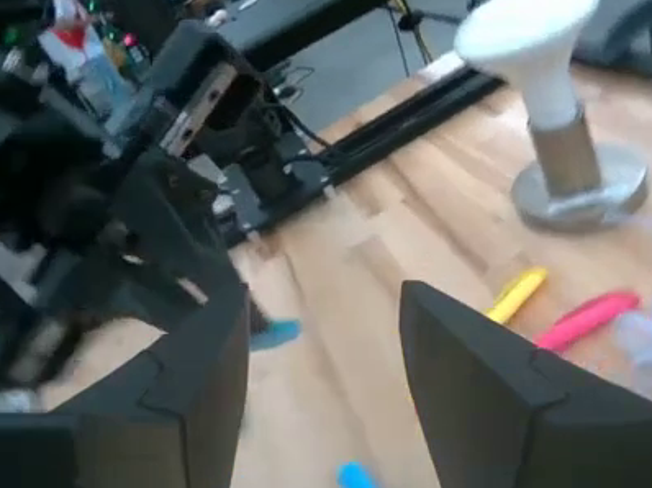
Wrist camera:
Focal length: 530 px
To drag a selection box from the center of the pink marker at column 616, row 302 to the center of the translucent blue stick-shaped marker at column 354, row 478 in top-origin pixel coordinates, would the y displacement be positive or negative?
positive

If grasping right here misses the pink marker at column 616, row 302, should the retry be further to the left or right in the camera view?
right

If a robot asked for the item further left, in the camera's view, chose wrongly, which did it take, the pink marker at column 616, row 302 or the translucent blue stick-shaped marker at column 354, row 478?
the pink marker

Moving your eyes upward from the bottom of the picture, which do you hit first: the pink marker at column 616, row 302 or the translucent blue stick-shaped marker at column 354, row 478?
the translucent blue stick-shaped marker

